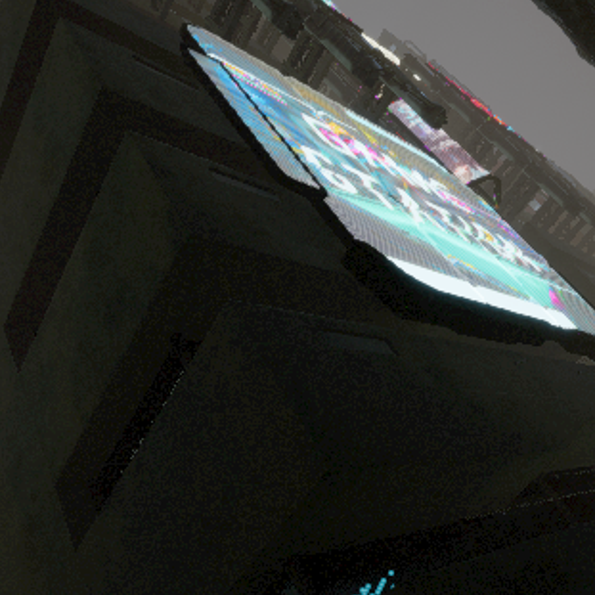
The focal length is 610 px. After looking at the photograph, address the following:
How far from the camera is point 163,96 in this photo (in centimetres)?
952

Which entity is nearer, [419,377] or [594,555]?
[594,555]

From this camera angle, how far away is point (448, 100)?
28397mm

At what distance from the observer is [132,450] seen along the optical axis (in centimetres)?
783

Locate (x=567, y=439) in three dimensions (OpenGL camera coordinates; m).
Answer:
(3.63, -1.91, -7.62)

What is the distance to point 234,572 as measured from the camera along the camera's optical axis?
525 cm

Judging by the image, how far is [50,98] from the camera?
966cm

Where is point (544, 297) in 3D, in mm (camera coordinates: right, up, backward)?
(5190, -14, -12317)

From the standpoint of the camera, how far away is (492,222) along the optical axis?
15.7 meters

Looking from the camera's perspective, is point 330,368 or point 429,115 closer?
point 330,368

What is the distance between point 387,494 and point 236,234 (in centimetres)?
332

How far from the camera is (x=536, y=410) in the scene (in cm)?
784

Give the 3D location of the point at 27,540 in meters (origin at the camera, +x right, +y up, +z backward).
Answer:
(-3.57, -3.33, -8.57)

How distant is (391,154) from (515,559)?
1143 cm

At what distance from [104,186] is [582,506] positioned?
8592mm

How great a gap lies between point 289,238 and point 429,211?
5324 millimetres

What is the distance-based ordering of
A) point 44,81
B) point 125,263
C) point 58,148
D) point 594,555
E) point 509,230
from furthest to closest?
1. point 509,230
2. point 44,81
3. point 58,148
4. point 125,263
5. point 594,555

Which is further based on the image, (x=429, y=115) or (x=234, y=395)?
(x=429, y=115)

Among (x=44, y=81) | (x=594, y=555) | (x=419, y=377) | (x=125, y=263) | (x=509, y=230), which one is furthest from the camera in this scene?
(x=509, y=230)

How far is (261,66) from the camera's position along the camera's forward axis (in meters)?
13.8

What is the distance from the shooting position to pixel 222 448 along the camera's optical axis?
562 centimetres

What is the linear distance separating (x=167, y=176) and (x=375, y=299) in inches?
120

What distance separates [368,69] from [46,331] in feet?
32.1
